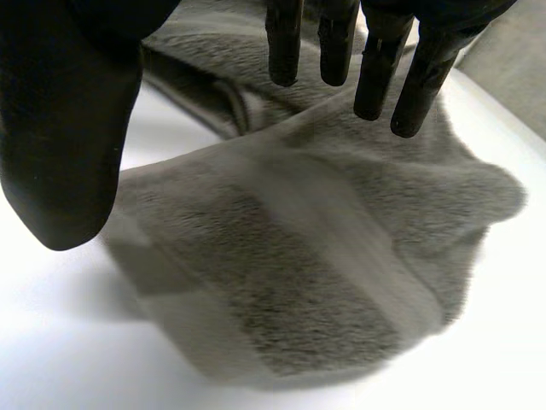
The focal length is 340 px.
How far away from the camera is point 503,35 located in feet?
2.651

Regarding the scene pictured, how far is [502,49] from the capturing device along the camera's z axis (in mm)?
809

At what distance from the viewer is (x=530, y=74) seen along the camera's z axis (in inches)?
29.36

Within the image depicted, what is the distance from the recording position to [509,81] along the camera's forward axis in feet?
2.572

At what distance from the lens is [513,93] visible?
77.3 centimetres

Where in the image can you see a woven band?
(340, 248)
